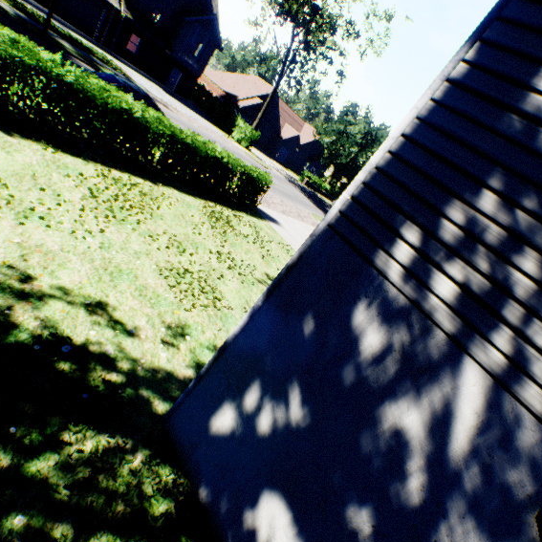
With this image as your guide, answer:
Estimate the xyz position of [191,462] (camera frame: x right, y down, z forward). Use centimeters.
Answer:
(-101, 242, 389)

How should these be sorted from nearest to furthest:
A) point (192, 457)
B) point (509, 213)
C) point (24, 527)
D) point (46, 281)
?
point (509, 213)
point (24, 527)
point (192, 457)
point (46, 281)

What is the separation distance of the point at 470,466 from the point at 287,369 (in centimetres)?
166

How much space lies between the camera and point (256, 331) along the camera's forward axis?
135 inches

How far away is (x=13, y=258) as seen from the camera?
489cm

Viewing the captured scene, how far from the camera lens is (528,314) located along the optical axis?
2.08m

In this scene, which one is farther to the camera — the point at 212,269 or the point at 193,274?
the point at 212,269

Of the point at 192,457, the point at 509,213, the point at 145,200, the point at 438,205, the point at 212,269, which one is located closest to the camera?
the point at 509,213

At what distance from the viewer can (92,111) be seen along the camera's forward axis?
10.0m

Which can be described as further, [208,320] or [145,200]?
[145,200]

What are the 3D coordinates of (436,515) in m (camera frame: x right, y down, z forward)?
(1.26, 1.87, 2.31)

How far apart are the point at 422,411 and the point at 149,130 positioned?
1139 centimetres

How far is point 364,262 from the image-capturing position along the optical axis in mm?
2771

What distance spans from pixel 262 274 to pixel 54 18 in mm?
30056

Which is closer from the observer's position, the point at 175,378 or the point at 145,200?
the point at 175,378

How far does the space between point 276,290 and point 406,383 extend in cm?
152

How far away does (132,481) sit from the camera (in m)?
3.52

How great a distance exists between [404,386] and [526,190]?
1.71 metres

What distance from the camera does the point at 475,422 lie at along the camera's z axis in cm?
221

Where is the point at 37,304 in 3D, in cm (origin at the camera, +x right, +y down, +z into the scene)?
(-340, 49, 452)

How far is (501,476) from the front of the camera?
2101 mm

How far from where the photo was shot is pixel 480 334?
223 centimetres

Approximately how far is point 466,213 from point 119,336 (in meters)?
4.95
